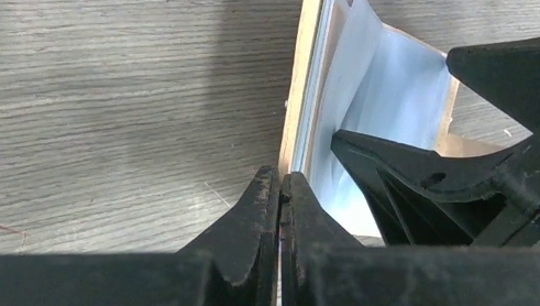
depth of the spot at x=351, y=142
197 millimetres
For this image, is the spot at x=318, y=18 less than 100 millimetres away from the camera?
no
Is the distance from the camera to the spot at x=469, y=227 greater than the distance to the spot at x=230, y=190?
no
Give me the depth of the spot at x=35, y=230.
166 millimetres
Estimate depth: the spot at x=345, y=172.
227 millimetres
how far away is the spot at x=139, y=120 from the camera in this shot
176 millimetres
